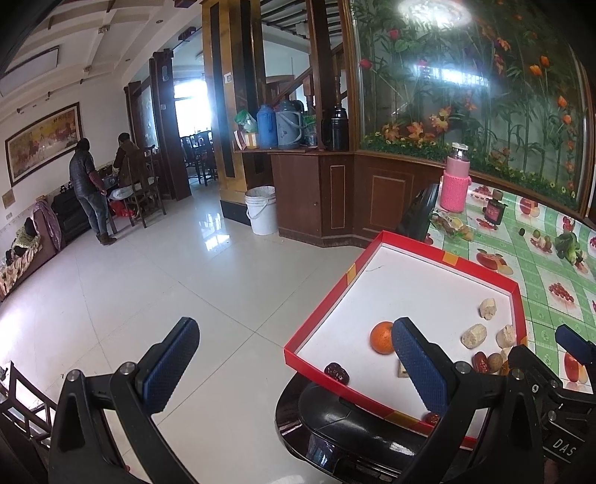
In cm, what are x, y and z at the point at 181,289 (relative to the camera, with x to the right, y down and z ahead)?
(-79.8, 26.3, 145.4)

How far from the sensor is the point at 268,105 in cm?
147.7

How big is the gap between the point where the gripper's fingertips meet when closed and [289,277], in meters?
1.378

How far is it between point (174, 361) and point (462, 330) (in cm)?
29.1

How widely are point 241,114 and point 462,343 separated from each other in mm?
1950

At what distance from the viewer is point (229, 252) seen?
1.802 m

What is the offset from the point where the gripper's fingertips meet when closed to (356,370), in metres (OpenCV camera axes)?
(0.058, 0.079, 0.064)

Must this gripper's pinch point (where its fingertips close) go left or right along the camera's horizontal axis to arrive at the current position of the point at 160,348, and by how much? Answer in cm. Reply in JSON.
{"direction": "left", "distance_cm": 5.2}

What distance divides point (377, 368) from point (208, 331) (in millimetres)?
1159

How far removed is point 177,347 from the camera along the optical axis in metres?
0.079

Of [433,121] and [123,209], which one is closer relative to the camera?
[433,121]

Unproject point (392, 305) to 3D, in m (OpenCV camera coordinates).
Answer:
(0.118, 0.065, 0.260)

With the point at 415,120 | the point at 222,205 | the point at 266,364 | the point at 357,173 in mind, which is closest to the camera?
the point at 266,364

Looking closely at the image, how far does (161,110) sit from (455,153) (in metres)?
3.567

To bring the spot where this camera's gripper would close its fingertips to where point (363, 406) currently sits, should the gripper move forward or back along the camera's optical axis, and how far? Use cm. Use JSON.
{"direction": "forward", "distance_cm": 2.6}

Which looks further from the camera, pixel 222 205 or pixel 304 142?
pixel 222 205

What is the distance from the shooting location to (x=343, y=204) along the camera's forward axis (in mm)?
1611

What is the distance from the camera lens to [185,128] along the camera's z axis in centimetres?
359.0

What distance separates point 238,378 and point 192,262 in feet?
3.640

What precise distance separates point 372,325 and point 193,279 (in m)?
1.550

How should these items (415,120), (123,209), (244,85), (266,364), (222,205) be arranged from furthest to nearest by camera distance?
(123,209) > (222,205) > (244,85) > (415,120) > (266,364)

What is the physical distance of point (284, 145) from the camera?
149.3 cm

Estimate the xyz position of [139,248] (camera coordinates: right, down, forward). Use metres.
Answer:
(-1.627, -0.031, 1.996)

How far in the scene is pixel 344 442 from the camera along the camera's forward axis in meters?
0.143

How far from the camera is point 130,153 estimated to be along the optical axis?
1.996 m

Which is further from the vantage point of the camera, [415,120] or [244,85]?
[244,85]

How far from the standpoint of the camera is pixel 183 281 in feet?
5.002
